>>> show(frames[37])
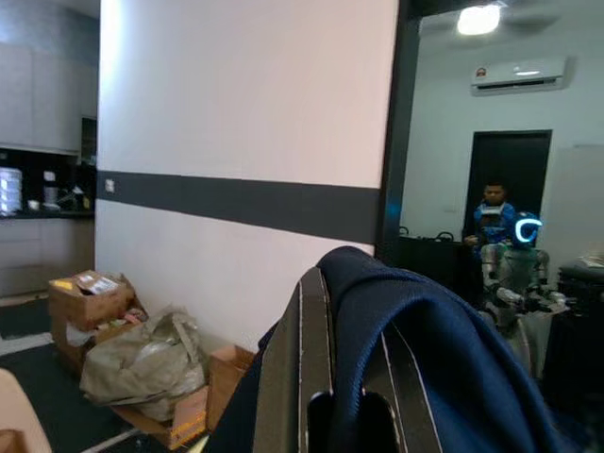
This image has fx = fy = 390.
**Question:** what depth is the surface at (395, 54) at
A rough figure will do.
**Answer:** 113 cm.

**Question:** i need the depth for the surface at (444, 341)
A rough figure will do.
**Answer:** 9 cm.

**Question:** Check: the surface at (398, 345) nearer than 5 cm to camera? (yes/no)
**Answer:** No.

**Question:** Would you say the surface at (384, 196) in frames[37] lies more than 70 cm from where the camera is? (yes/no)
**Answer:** Yes.

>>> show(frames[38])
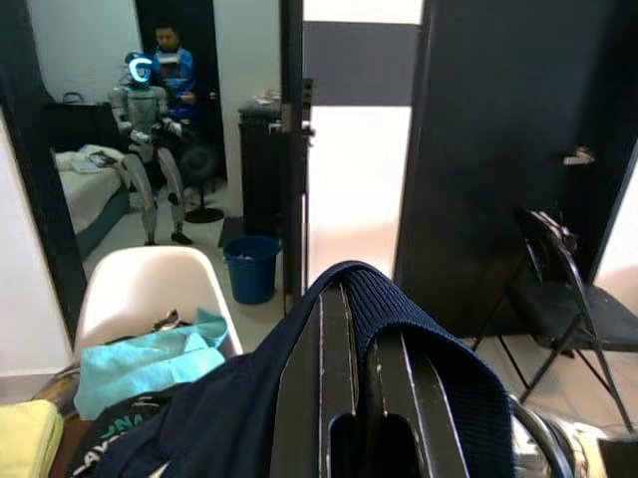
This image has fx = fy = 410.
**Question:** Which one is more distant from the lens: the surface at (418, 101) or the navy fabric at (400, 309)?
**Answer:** The surface at (418, 101).

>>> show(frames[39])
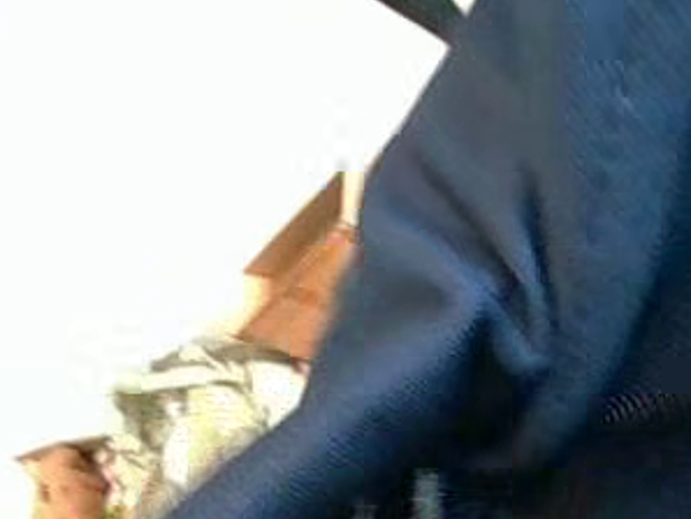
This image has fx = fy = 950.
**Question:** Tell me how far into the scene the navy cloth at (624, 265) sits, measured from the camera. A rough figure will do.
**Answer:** 8 cm.

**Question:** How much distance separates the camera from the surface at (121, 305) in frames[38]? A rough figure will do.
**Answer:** 86 cm.

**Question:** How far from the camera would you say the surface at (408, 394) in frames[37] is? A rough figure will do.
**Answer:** 6 cm.

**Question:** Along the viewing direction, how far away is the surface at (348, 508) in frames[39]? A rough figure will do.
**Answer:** 8 cm.

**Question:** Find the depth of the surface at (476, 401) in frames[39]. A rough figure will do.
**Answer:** 8 cm.

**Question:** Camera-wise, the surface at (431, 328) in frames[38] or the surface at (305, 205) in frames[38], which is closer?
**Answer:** The surface at (431, 328) in frames[38].

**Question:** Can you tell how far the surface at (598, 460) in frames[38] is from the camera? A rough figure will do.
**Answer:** 28 cm.

